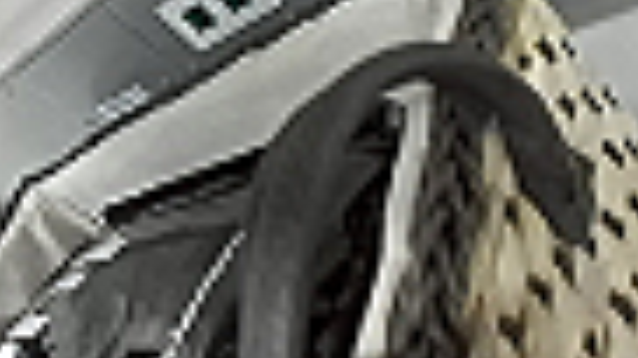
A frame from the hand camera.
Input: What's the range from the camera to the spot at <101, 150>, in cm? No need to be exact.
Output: roughly 37 centimeters
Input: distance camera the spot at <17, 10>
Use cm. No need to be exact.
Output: roughly 42 centimeters
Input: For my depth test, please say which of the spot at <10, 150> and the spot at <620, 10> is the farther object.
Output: the spot at <10, 150>
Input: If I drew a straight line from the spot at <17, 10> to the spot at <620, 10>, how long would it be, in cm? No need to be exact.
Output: roughly 38 centimeters
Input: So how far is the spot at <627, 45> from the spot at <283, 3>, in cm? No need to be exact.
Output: roughly 18 centimeters
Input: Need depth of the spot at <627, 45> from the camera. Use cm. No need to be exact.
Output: roughly 31 centimeters
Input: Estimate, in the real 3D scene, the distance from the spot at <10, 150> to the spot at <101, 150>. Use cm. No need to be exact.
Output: roughly 19 centimeters
